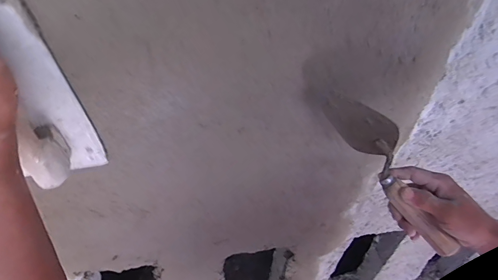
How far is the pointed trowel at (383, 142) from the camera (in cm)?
47.3
